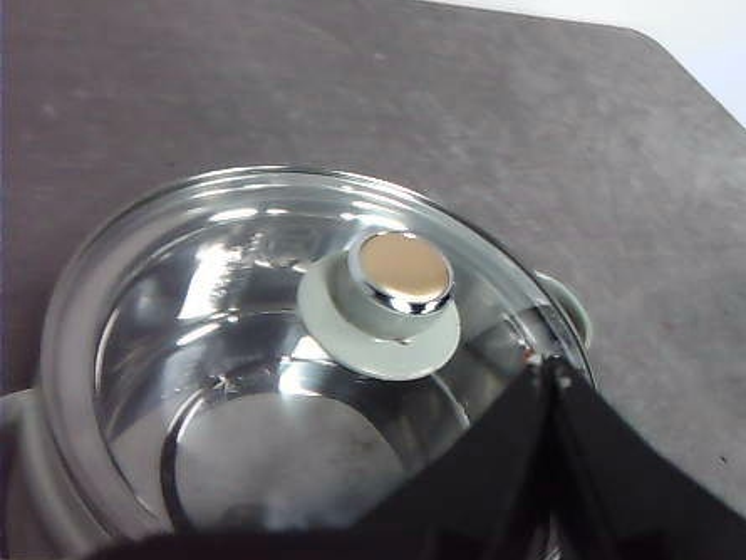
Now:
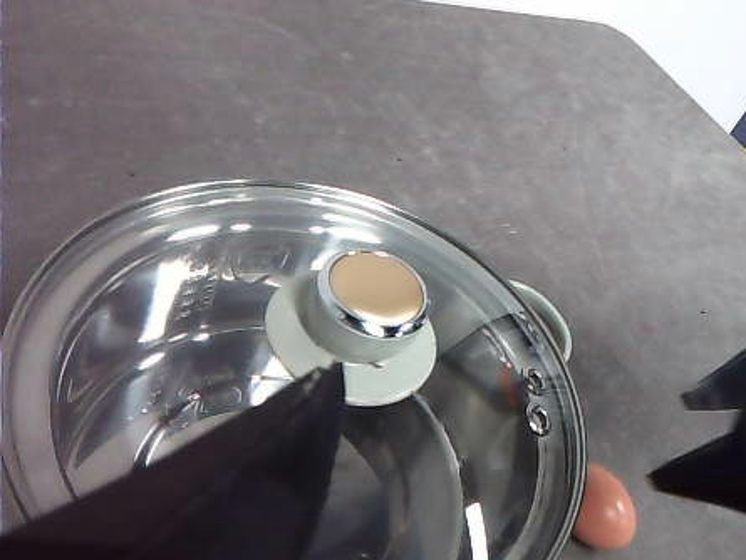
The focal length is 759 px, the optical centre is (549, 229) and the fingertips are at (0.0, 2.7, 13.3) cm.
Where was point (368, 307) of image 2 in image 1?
[396, 284]
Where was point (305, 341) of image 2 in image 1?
[336, 317]
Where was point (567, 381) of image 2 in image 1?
[588, 371]
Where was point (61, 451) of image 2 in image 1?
[102, 420]
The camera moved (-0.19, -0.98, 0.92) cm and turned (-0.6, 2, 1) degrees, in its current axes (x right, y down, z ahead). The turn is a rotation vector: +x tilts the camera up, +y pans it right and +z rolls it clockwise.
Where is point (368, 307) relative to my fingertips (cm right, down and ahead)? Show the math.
Same point in image 1: (396, 284)
Lens distortion: small
Corrected for the turn = (396, 284) rotated by (0.6, -2, -1) degrees = (369, 279)
Shift in y = 279 - 307 = -28 px
Pixels from centre = 279 - 229 = 50 px
Depth = (focal length * move down - pixels from centre * move ahead) / shift = (759 * (-0.98) - 50 * 0.92) / (-28) = (-743.82 - 46) / (-28) = -789.82 / (-28) = 28.2 cm
Right of the camera = (x - centre x) * depth / focal length = (368 - 549) * 28.2 / 759 = -6.7 cm
Down from the camera = (y - centre y) * depth / focal length = (307 - 229) * 28.2 / 759 = 2.9 cm
Offset = (right, down, depth) - fingertips = (-6.7, 2.9, 28.2) - (0.0, 2.7, 13.3) = (-6.7, 0.2, 14.9) cm
Between the fingers? no
